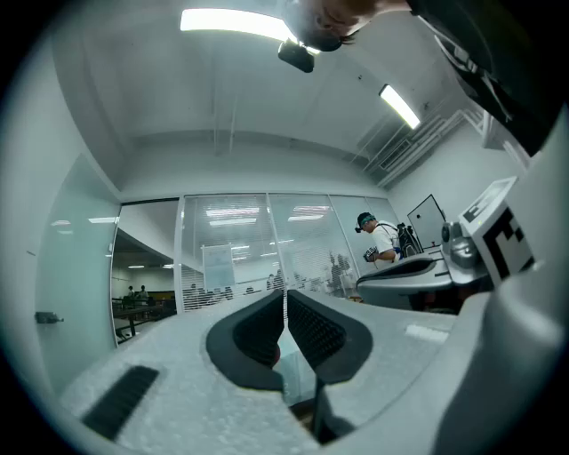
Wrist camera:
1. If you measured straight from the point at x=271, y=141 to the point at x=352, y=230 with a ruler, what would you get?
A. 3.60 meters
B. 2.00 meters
B. 2.00 meters
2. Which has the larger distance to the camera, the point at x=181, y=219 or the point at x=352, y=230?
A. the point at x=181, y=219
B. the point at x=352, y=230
B. the point at x=352, y=230
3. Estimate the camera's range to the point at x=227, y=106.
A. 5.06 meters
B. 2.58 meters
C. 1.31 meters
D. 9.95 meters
C. 1.31 meters
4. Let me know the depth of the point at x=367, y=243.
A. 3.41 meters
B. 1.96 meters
B. 1.96 meters
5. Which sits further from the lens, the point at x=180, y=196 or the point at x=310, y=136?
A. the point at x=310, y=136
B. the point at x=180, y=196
A. the point at x=310, y=136
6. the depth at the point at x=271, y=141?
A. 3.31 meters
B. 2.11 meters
B. 2.11 meters
